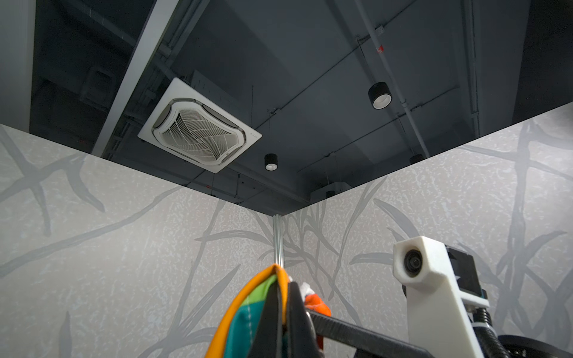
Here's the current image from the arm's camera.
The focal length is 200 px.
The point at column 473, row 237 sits 0.536m from the camera.
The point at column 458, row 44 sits 2.255m from the camera.
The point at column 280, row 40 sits 2.244m from the camera.
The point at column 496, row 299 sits 0.476m from the camera.
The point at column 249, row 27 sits 2.127m from the camera.
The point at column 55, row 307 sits 0.420m from the camera.
